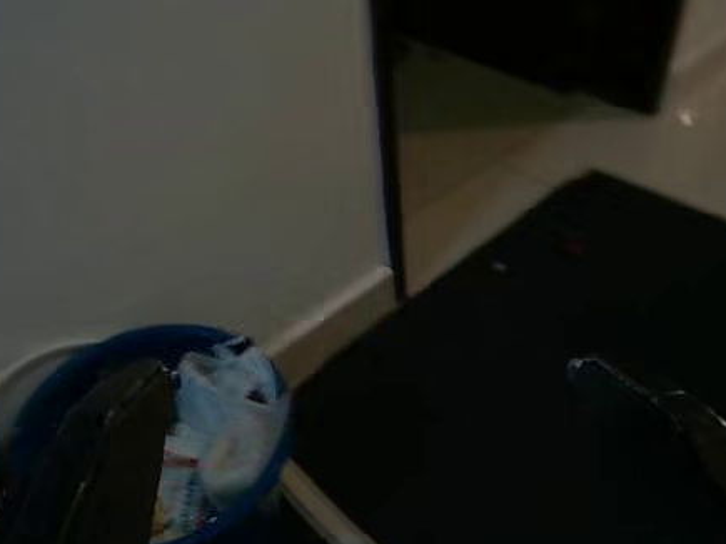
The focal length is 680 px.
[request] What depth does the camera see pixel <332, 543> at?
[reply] I'd estimate 85.2 centimeters.
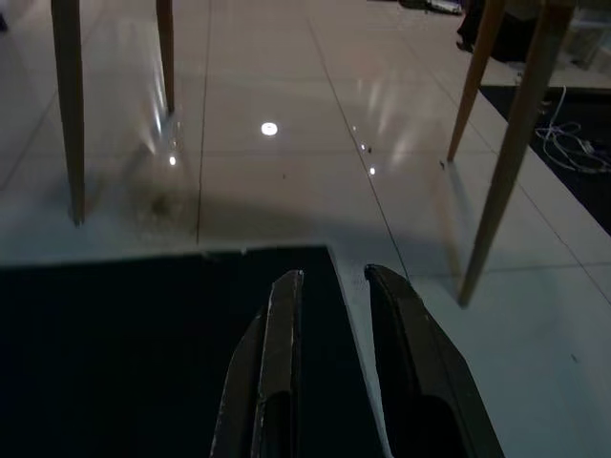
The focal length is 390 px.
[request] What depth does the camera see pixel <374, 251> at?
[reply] I'd estimate 103.7 centimeters.
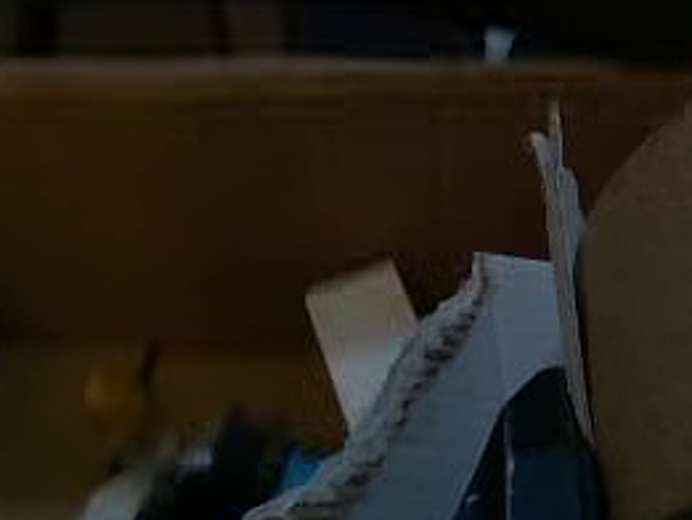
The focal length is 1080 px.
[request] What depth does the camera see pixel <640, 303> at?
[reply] I'd estimate 7.5 centimeters.
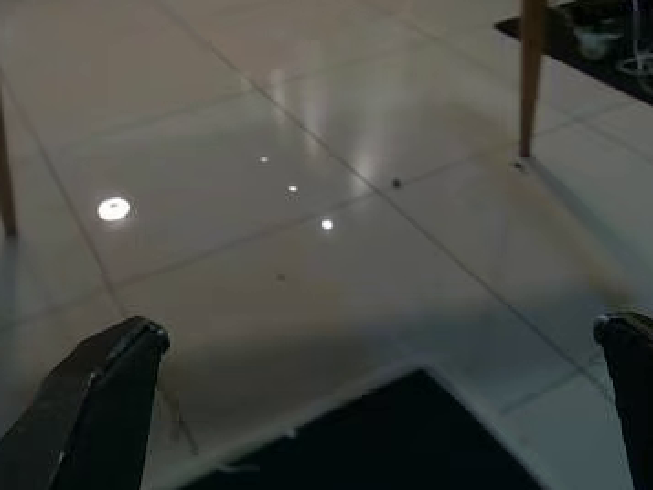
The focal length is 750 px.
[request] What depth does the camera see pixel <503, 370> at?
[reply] I'd estimate 107.9 centimeters.
